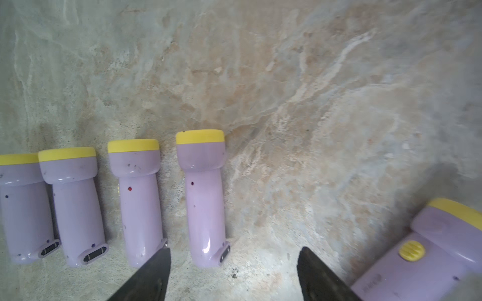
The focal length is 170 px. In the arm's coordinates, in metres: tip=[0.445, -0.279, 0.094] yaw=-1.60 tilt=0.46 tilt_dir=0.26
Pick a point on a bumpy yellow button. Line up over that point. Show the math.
Bumpy yellow button: at (410, 252)
Spot straight below the gripper: (245, 206)
Offset right in the picture ≈ 0.138 m
Offset up in the picture ≈ -0.024 m
Picture right, in the arm's axes = (cos(yaw), sin(yaw)) = (cos(-1.60), sin(-1.60)) = (-0.029, -1.000)
Picture up, in the arm's axes = (-sin(yaw), cos(yaw)) = (1.000, -0.029)
Move = offset right × picture right + offset up × picture up = 0.138 × (-0.029, -1.000) + (-0.024) × (1.000, -0.029) = (-0.028, -0.137) m
New position = tip + move = (0.445, -0.279) + (-0.028, -0.137) = (0.417, -0.416) m
Length of the move = √((-0.028)² + (-0.137)²) = 0.140 m
Already lined up (within 0.02 m)? 0.140 ≥ 0.02, so no
